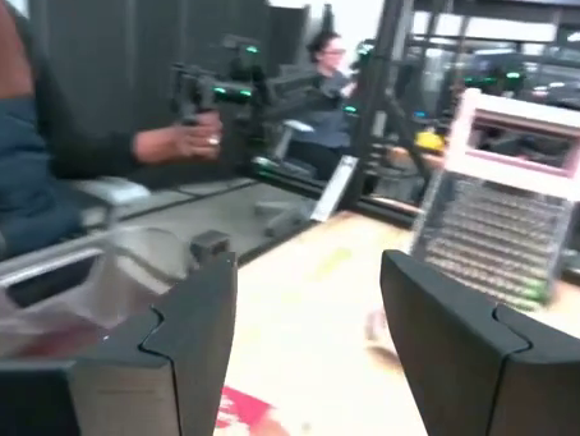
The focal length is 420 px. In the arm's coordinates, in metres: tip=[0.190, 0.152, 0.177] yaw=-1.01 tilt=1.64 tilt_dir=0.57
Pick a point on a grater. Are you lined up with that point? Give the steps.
Grater: pixel (512, 206)
Spot straight below the gripper: below the image
Gap right in the image ≈ 0.187 m
Gap up in the image ≈ 0.228 m
Image right, in the arm's axes = (cos(yaw), sin(yaw)) = (cos(-1.01), sin(-1.01)) = (0.532, -0.847)
Image up, in the arm's axes = (-sin(yaw), cos(yaw)) = (0.847, 0.532)
Move = gap right · image right + gap up · image up = 0.187 · (0.532, -0.847) + 0.228 · (0.847, 0.532) = (0.293, -0.037) m
New position = tip + move = (0.190, 0.152) + (0.293, -0.037) = (0.483, 0.115) m
Distance to move = √(0.293² + (-0.037)²) = 0.295 m
Lined up (within 0.02 m)? 0.295 ≥ 0.02, so no
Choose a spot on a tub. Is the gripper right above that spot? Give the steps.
Tub: pixel (38, 294)
Spot straight below the gripper: below the image
Gap right in the image ≈ -0.159 m
Gap up in the image ≈ 0.149 m
Image right, in the arm's axes = (cos(yaw), sin(yaw)) = (cos(-1.01), sin(-1.01)) = (0.532, -0.847)
Image up, in the arm's axes = (-sin(yaw), cos(yaw)) = (0.847, 0.532)
Move = gap right · image right + gap up · image up = -0.159 · (0.532, -0.847) + 0.149 · (0.847, 0.532) = (0.042, 0.214) m
New position = tip + move = (0.190, 0.152) + (0.042, 0.214) = (0.232, 0.366) m
Distance to move = √(0.042² + 0.214²) = 0.218 m
Lined up (within 0.02 m)? 0.218 ≥ 0.02, so no
